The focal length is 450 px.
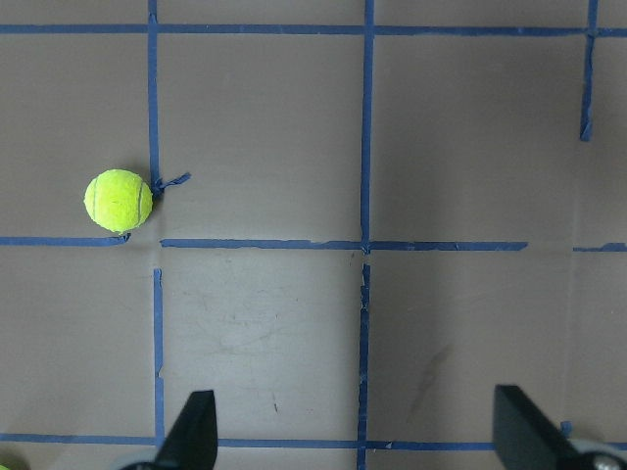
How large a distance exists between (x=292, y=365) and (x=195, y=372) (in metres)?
0.115

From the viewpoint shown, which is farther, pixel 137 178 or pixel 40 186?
pixel 40 186

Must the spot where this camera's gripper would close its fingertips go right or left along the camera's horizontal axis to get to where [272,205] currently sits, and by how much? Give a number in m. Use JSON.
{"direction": "left", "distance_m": 0.063}

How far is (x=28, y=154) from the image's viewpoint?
0.514 m

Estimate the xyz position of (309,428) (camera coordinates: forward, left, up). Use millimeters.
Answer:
(541, 10, -232)

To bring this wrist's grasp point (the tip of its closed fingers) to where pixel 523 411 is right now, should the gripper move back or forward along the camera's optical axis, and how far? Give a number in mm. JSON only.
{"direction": "back", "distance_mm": 35}

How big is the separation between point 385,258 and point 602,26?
35.0 centimetres

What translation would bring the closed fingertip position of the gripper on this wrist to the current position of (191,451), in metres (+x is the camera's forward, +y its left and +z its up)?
(-0.042, 0.045, 0.001)

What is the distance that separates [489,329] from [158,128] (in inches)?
17.50

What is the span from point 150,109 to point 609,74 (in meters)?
0.514

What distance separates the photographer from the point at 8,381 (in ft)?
1.767

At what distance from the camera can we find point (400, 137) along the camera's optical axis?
510 mm

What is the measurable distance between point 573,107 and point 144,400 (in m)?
0.600

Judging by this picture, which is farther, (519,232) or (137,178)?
(519,232)

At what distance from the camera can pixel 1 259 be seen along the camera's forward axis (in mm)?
525

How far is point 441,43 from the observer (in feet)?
1.641

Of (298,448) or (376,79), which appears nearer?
(376,79)

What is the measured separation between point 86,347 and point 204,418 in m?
0.475

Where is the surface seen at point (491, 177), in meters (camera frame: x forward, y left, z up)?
(0.513, -0.196, 0.064)

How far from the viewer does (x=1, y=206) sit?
520 mm

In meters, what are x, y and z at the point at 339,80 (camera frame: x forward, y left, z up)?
(0.505, -0.024, 0.171)

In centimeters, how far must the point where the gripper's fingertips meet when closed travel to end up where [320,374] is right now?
38.9

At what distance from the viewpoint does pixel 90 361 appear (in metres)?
0.536

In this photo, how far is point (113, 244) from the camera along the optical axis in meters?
0.522

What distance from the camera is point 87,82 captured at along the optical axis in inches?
19.95
